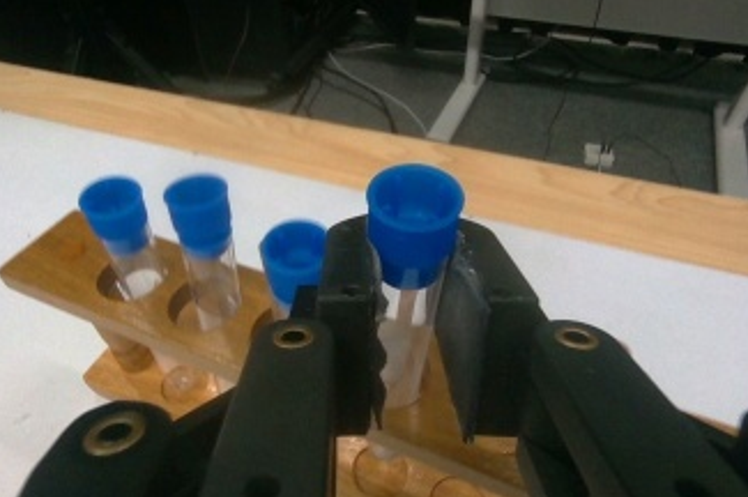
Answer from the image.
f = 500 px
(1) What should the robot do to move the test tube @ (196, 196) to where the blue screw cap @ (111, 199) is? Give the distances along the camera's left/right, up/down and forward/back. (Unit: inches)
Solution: 1.0 left, then 0.0 down, then 0.2 forward
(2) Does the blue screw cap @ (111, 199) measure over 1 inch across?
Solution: No
